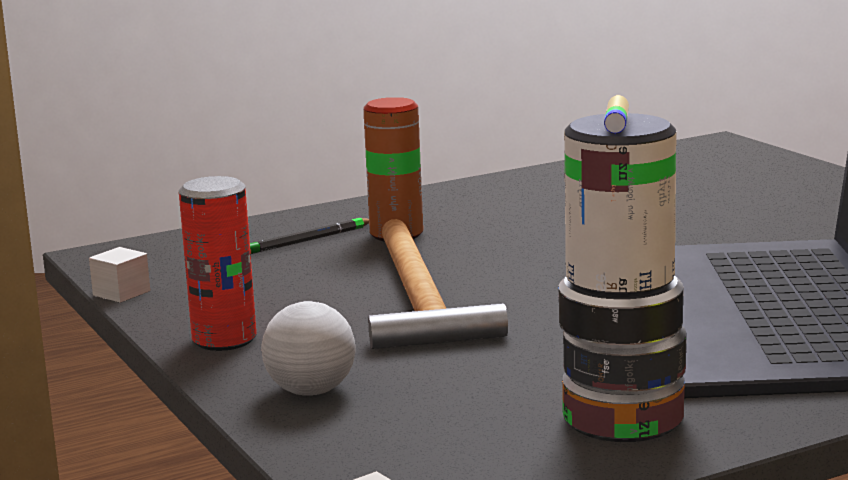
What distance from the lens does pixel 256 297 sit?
4.540ft

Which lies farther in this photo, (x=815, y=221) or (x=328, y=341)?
(x=815, y=221)

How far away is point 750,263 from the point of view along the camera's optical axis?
1.38m

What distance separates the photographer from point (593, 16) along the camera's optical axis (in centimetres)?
390.0

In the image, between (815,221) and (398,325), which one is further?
(815,221)

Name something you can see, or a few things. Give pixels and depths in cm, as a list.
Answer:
- hammer (428, 304): 127.6 cm
- block (119, 274): 137.8 cm

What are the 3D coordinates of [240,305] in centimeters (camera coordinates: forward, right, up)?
(125.5, -14.7, -5.3)

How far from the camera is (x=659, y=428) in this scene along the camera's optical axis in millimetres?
1069

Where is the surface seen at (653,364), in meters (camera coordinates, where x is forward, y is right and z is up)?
(1.052, 0.155, -0.084)

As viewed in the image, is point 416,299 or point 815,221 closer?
point 416,299

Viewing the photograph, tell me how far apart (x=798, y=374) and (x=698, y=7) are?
2817 millimetres

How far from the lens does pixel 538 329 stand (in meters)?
1.28

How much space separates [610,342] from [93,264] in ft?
1.80

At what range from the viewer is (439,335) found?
4.099 ft

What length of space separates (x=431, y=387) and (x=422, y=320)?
0.09 metres

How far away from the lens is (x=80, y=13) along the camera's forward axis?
4137 millimetres

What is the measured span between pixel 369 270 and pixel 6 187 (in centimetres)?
108.2

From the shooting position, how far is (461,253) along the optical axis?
1.48m
